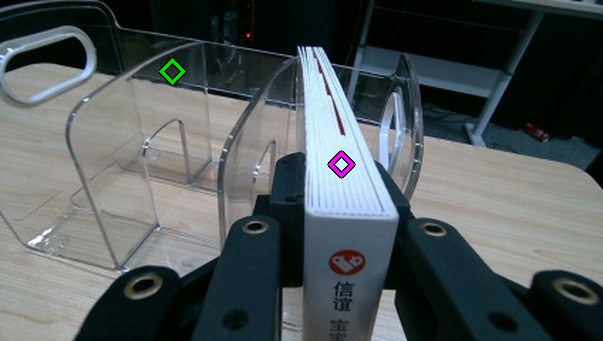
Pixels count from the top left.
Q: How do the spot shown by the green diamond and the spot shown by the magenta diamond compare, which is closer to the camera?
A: The spot shown by the magenta diamond.
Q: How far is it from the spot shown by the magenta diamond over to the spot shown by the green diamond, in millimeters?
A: 187 millimeters.
